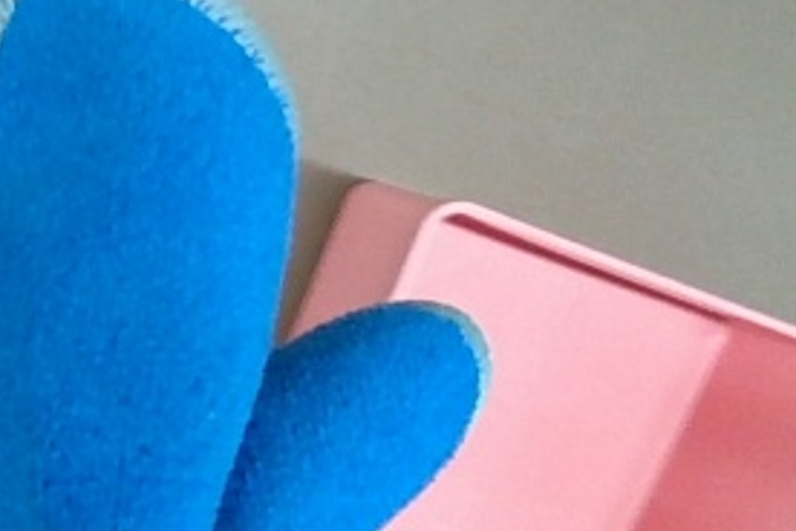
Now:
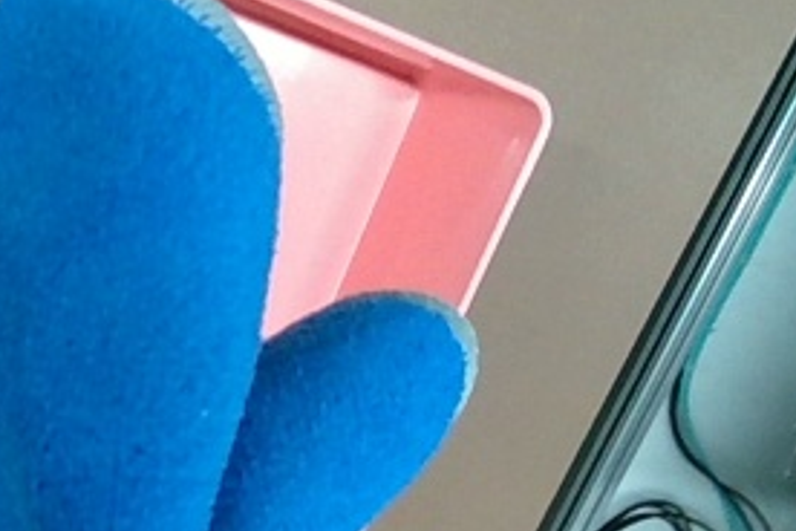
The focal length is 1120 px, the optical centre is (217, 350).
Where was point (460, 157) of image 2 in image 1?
[790, 405]
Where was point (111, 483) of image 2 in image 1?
moved
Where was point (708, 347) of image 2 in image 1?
out of view
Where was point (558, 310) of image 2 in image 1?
out of view
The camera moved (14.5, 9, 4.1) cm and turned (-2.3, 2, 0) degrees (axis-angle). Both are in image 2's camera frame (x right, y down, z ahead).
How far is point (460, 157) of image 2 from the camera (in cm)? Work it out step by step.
Match in image 1: (790, 405)
Lens distortion: small
Without the rotation = (790, 405) rotated by (2.3, -2, 0) degrees = (741, 359)
Disparity in x = 741 − 460 = 281 px
Pixels from centre = 741 − 217 = 524 px
Depth = (focal length × move right − pixels from centre × move ahead) ÷ disparity = (1120 × 14.5 − 524 × 4.1) ÷ 281 = (16240 − 2148.4) ÷ 281 = 14091.6 ÷ 281 = 50.1 cm
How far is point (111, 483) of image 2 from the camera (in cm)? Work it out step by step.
Match in image 1: it moved, so can't triangulate
Estimated depth ≈ 14.7 cm
